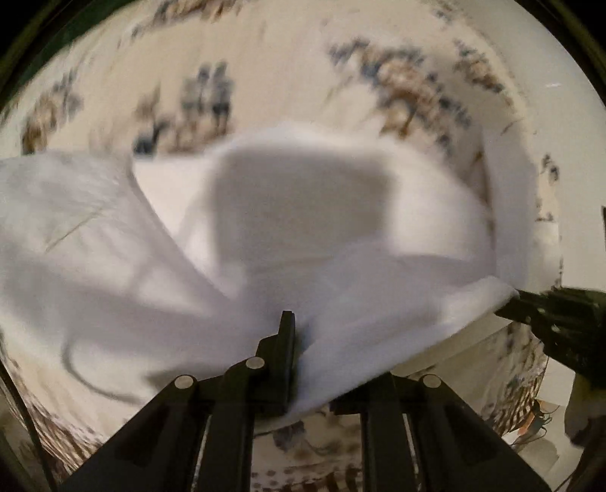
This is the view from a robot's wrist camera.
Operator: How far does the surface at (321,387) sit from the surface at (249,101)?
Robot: 24.5 centimetres.
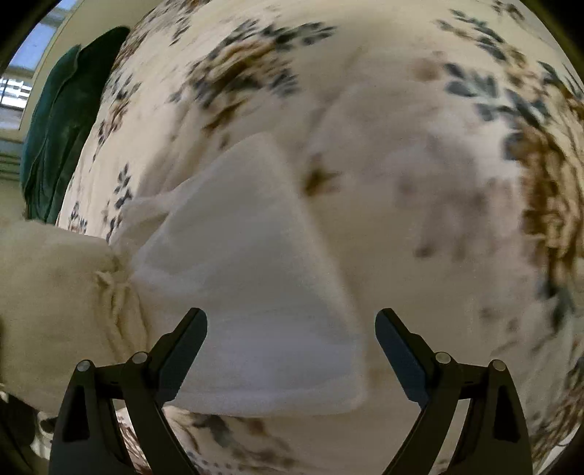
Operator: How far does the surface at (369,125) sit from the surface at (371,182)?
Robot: 4.7 centimetres.
